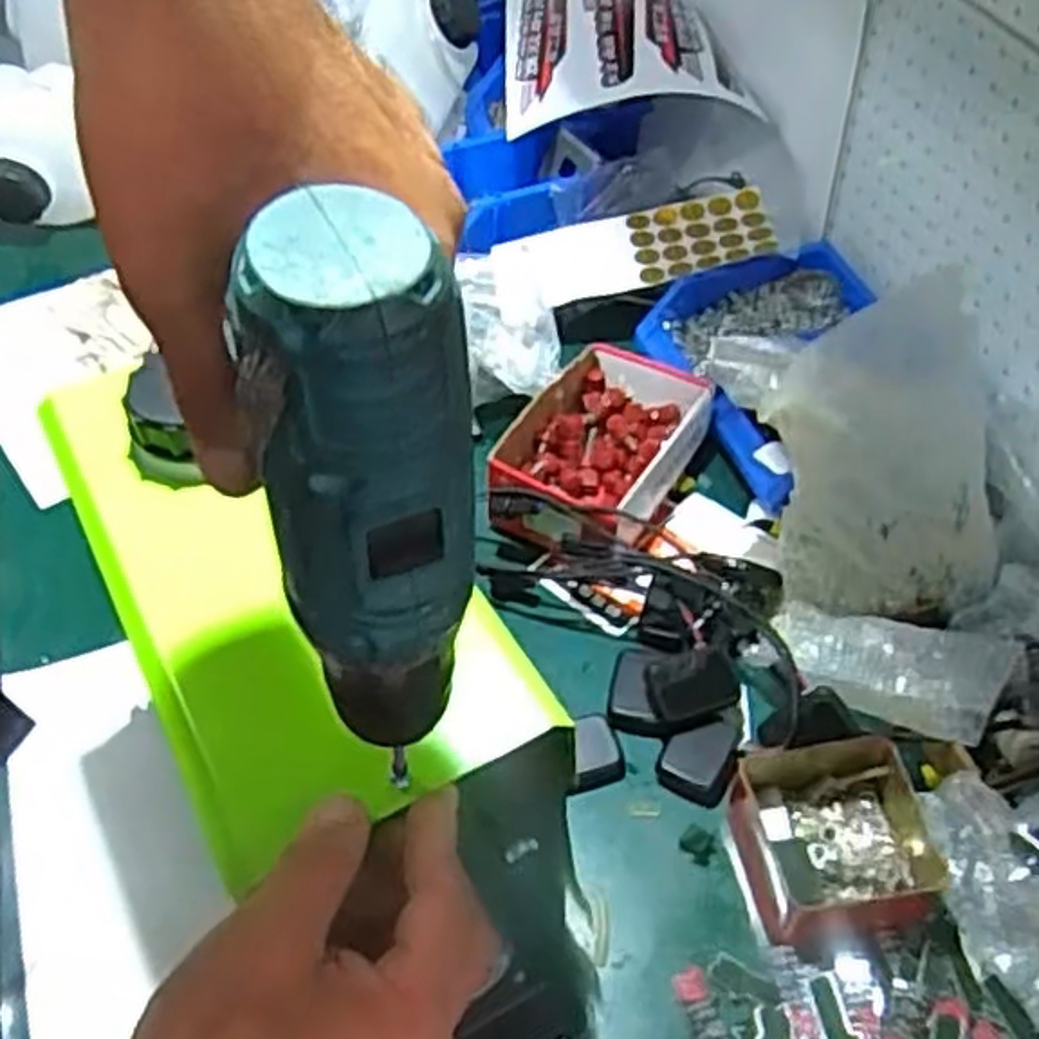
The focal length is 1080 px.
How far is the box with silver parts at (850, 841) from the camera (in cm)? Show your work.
Edges: (732, 863), (944, 865)
Actual span ≈ 12.5 cm
Span in pixels = √((944 − 732)² + (865 − 863)²) = 212 px
Depth = focal length × actual span / span in pixels = 1080 × 12.5 / 212 = 63.7 cm
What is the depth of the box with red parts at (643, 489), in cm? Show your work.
Edges: (648, 358), (536, 544)
Actual span ≈ 16.9 cm
Span in pixels = √((648 − 536)² + (544 − 358)²) = 217 px
Depth = focal length × actual span / span in pixels = 1080 × 16.9 / 217 = 84.1 cm
